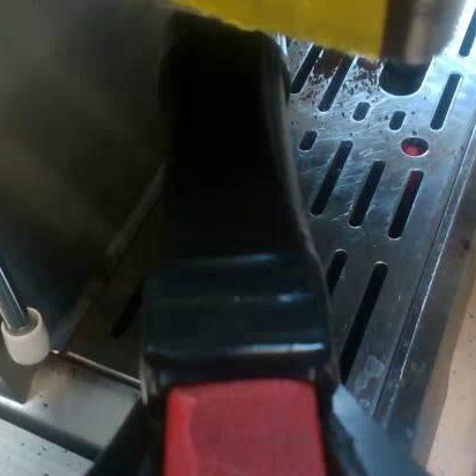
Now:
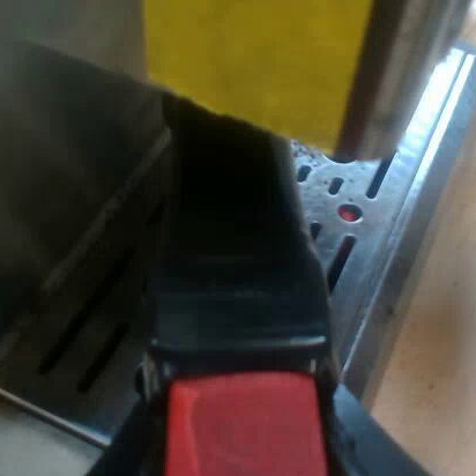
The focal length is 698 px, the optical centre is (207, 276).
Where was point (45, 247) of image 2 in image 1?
[106, 214]
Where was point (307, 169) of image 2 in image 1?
[365, 106]
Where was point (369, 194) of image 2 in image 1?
[434, 125]
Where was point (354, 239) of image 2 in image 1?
[421, 174]
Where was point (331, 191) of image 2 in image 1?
[392, 126]
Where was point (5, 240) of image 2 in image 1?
[65, 209]
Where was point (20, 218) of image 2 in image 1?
[77, 186]
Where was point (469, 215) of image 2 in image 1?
out of view
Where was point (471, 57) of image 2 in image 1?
out of view
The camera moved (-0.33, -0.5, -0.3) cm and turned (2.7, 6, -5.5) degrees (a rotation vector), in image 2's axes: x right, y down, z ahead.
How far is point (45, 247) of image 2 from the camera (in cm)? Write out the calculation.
Match in image 1: (106, 214)
Lens distortion: small
Corrected for the turn = (106, 214) rotated by (-2.7, -6, 5.5) degrees = (36, 233)
Parallax in y = 233 - 247 = -14 px
Pixels from centre = 233 - 276 = -43 px
Depth = (focal length * move down - pixels from centre * move ahead) / parallax = (698 * (-0.5) - (-43) * (-0.3)) / (-14) = (-349 - 12.9) / (-14) = -361.9 / (-14) = 25.8 cm
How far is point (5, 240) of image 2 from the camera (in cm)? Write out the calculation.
Match in image 1: (65, 209)
Lens distortion: small
Corrected for the turn = (65, 209) rotated by (-2.7, -6, 5.5) degrees = (-6, 224)
Parallax in y = 224 - 240 = -16 px
Pixels from centre = 224 - 276 = -52 px
Depth = (focal length * move down - pixels from centre * move ahead) / parallax = (698 * (-0.5) - (-52) * (-0.3)) / (-16) = (-349 - 15.6) / (-16) = -364.6 / (-16) = 22.8 cm
